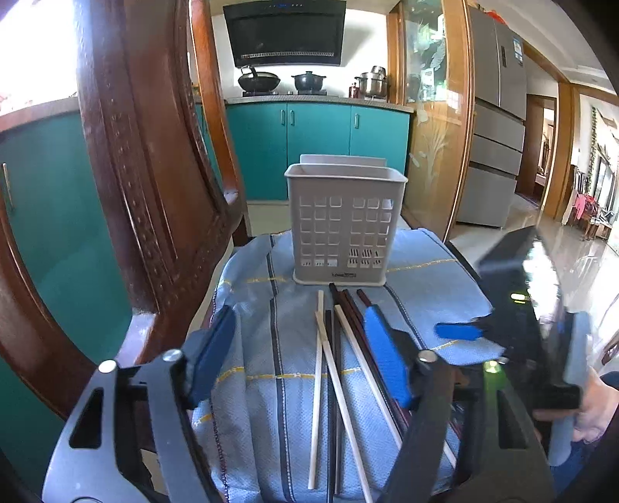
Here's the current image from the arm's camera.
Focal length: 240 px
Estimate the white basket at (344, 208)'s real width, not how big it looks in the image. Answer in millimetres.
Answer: Approximately 138 mm.
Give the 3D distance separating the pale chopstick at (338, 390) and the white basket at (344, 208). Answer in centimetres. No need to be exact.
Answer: Somewhere around 21 cm.
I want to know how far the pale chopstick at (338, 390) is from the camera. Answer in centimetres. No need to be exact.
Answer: Its depth is about 19 cm.
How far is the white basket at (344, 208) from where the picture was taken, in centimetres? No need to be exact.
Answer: Looks like 29 cm.
